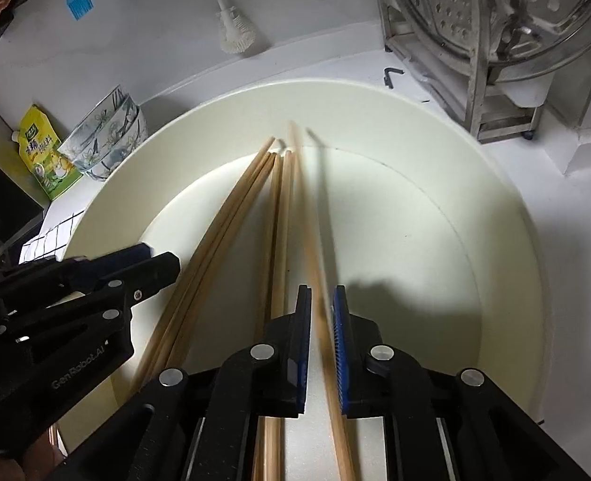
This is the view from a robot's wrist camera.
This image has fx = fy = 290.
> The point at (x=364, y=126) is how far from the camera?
~17.4 centimeters
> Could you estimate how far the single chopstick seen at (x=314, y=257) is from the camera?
~17.0 centimeters
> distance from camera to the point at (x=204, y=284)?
~18.0 centimeters
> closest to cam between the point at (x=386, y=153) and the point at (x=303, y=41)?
the point at (x=386, y=153)
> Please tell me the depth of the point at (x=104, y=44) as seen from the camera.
~26.8 centimeters
